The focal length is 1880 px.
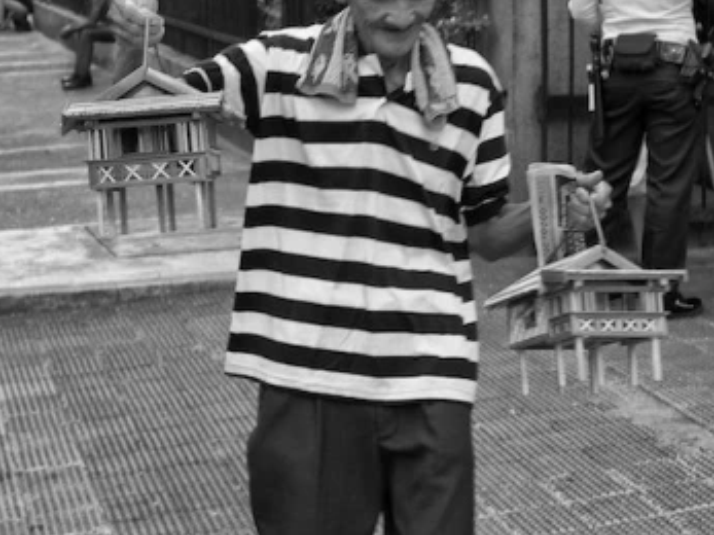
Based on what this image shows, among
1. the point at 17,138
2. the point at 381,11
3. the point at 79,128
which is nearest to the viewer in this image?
the point at 381,11

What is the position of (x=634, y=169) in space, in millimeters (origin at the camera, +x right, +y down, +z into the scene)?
(1175, -413, 8147)

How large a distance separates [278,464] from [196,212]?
6.88 m

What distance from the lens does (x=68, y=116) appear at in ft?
17.4

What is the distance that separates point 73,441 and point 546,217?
10.7ft

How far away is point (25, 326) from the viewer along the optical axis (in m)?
8.37

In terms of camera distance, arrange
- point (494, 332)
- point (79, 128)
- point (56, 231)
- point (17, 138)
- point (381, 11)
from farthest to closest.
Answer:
point (17, 138), point (56, 231), point (494, 332), point (79, 128), point (381, 11)

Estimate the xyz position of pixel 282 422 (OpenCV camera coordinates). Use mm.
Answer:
(-142, 299, 3606)

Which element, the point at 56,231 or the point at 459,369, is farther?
the point at 56,231

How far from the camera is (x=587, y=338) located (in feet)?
12.4

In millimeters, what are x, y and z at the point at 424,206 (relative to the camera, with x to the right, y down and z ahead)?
(127, -114, 3568)

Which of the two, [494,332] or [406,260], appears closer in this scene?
[406,260]

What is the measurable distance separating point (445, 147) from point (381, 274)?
267mm

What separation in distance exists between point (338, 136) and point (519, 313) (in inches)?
25.3

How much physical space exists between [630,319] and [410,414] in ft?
1.78

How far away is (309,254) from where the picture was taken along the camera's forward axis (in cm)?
359

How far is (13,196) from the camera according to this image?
11671 mm

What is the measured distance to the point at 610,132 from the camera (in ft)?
26.2

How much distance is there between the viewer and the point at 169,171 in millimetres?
6927

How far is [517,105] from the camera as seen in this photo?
9696 millimetres

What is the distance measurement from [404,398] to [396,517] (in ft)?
0.81

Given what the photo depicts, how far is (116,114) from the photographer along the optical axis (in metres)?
5.85
